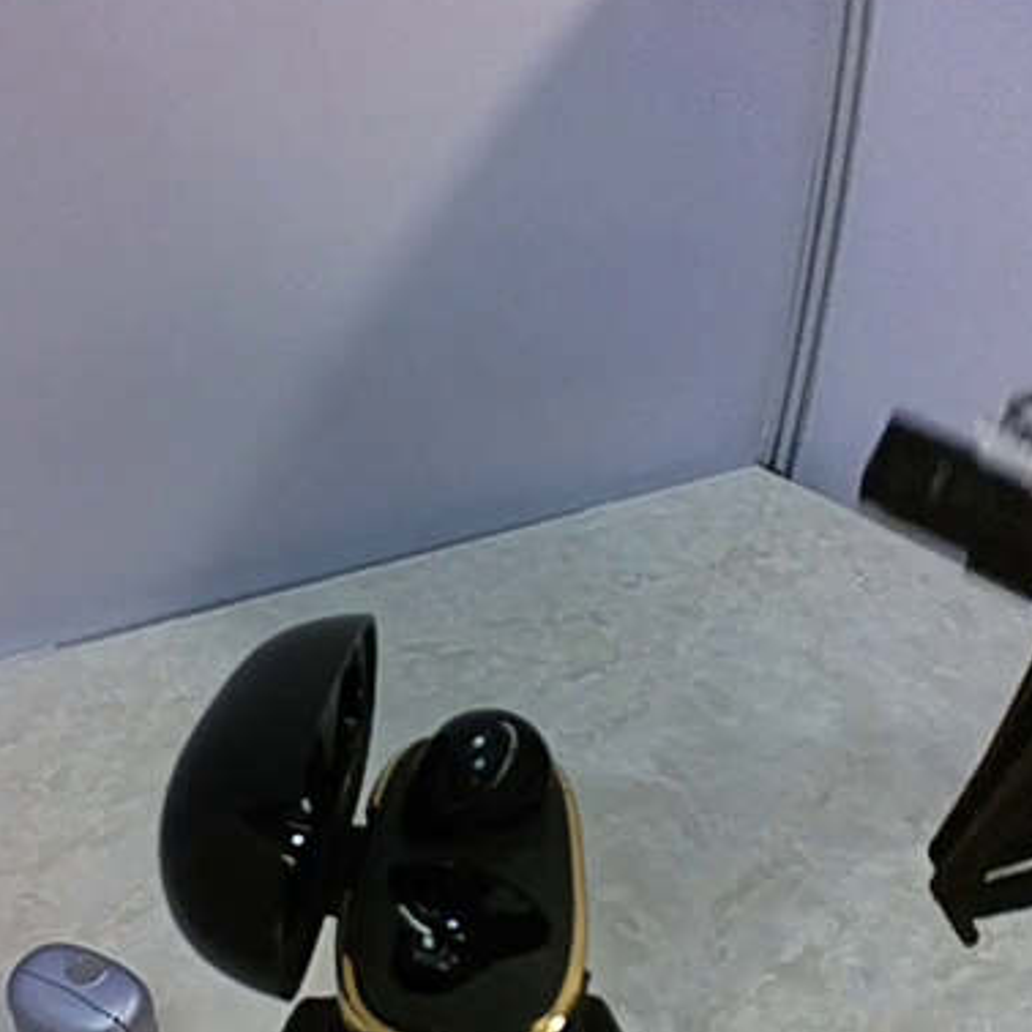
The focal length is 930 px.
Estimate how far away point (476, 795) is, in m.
0.09
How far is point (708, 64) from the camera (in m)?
0.71
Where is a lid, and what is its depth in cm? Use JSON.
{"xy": [274, 763], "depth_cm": 8.0}
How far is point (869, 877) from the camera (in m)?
0.44
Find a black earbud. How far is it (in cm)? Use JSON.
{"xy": [481, 779], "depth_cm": 8.8}
